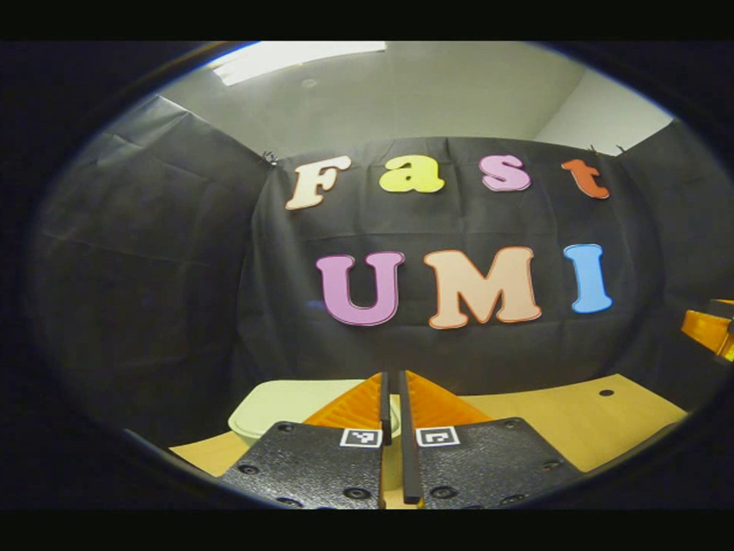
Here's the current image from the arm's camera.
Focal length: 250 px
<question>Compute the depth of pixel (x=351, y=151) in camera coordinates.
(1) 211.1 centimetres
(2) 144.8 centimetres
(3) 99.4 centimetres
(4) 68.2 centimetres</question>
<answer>3</answer>
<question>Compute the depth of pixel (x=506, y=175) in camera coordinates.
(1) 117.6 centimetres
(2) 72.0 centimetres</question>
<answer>2</answer>
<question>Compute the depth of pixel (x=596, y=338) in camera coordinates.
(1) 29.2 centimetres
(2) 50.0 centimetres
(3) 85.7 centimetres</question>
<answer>2</answer>
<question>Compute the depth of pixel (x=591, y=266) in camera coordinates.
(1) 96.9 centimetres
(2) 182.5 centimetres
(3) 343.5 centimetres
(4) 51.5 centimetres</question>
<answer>4</answer>
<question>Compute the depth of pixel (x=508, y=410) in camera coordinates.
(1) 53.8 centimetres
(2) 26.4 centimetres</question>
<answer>1</answer>
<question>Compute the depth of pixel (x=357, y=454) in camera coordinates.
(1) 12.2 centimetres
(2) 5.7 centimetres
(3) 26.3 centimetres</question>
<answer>2</answer>
